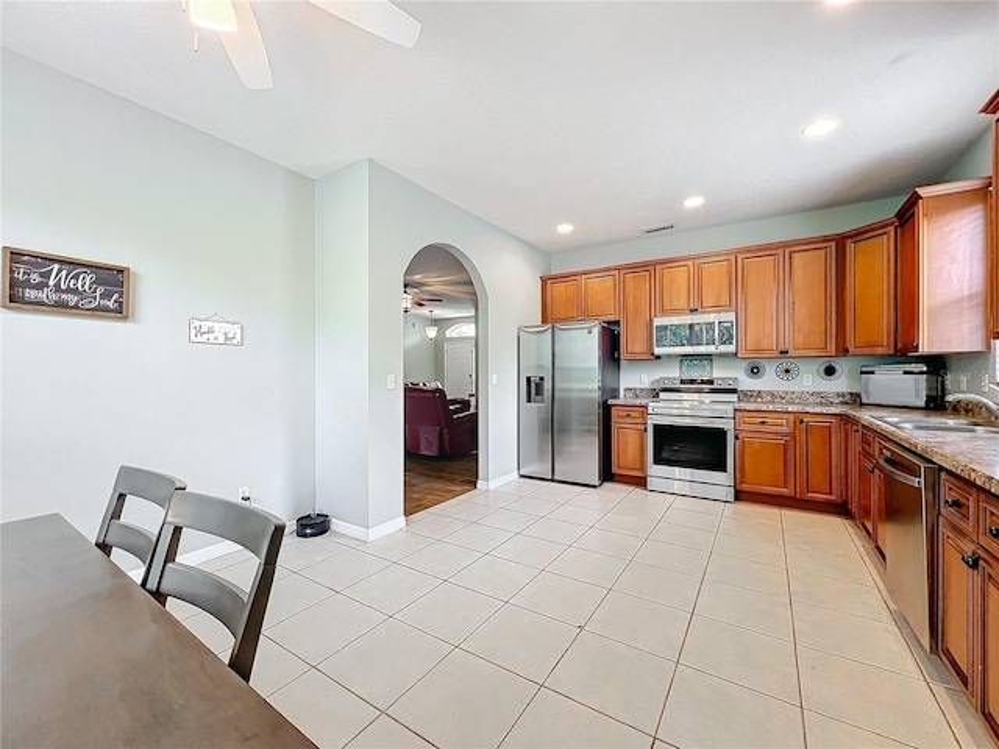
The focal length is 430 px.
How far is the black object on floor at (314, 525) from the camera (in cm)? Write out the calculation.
Edges: (295, 525), (330, 525)
True size ≈ 25.2 cm
Apparent size = 330 - 295 = 35 px
Distance = focal length × true size / apparent size = 430 × 25.2 / 35 = 309.6 cm
